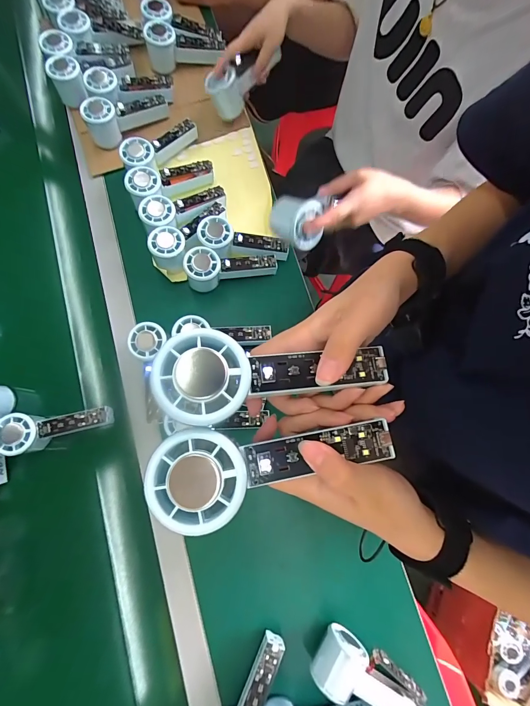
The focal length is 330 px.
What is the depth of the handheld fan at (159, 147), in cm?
59.7
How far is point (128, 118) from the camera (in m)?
0.583
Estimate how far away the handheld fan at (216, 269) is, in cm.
55.4
